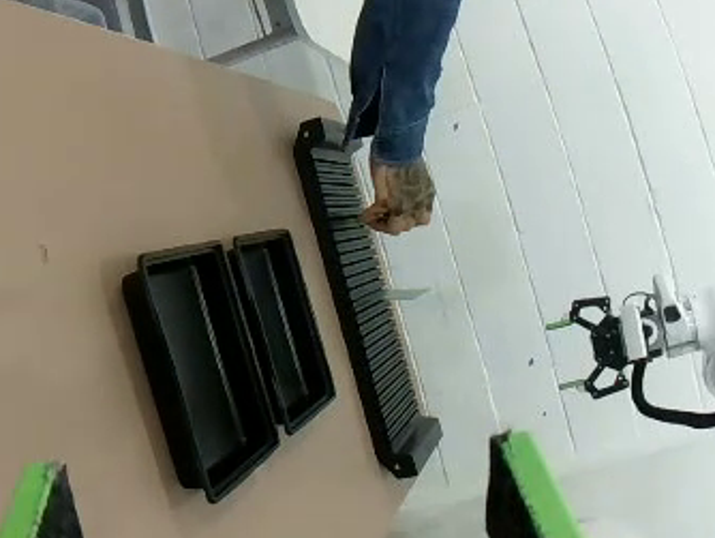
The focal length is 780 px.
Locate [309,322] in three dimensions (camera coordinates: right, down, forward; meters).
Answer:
(-0.050, 0.057, 0.816)

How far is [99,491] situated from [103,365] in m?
0.089

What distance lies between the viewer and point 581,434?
2.048m

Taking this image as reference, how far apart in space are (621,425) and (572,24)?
1081 mm

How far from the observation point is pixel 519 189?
6.696 feet

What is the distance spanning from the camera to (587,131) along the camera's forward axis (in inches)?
77.36

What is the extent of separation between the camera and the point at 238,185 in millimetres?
791

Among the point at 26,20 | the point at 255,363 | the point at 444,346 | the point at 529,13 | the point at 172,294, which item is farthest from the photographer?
the point at 444,346

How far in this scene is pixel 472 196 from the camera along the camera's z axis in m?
2.083

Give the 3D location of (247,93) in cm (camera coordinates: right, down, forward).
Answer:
(-12.8, -20.4, 88.1)

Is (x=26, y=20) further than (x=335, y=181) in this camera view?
No

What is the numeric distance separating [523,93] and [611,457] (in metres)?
1.017

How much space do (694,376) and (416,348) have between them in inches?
30.78

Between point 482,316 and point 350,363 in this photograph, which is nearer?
point 350,363

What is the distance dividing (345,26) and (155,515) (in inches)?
44.78

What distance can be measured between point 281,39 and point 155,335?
101.0cm

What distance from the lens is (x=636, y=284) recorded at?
196.0cm

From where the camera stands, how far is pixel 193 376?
613mm

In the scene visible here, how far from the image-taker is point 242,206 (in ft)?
2.605

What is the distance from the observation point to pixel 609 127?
1.947m

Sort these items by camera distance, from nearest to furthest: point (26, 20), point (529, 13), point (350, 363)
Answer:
1. point (26, 20)
2. point (350, 363)
3. point (529, 13)

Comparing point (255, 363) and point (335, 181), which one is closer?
point (255, 363)

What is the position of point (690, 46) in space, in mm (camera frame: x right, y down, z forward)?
(882, -569, 1853)
